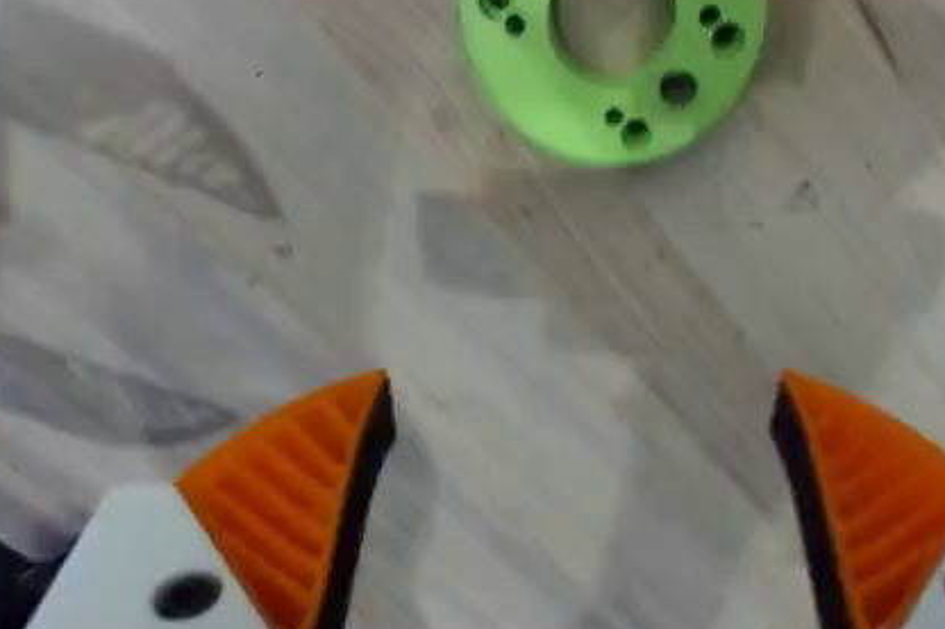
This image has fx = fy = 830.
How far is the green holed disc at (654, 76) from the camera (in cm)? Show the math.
Physical size ≈ 8.0 cm
Opposite edges: (480, 76), (748, 76)
Apparent size = 748 - 480 = 268 px
Depth = focal length × physical size / apparent size = 830 × 8.0 / 268 = 24.8 cm
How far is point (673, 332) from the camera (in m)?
0.32
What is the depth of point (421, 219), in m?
0.30
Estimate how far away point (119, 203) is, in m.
0.31
